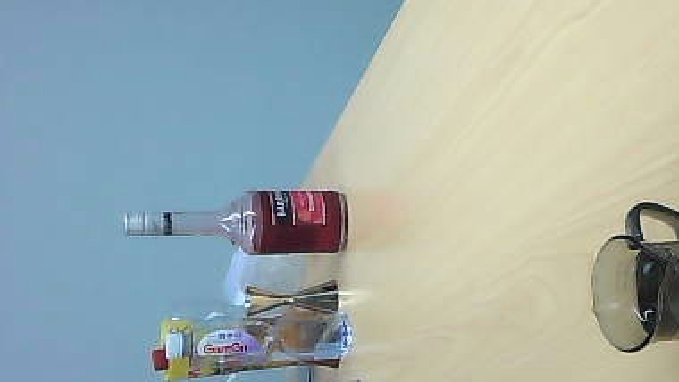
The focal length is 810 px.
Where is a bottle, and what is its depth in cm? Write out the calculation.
Position in the image: (267, 220)
Opposite edges: (125, 223), (347, 223)
Span in pixels = 347 - 125 = 222 px
Physical span ~ 28.9 cm
Depth = focal length * physical span / span in pixels = 810 * 28.9 / 222 = 105.4 cm
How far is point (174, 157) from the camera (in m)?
2.381
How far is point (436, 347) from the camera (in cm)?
82.3
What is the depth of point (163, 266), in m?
2.260
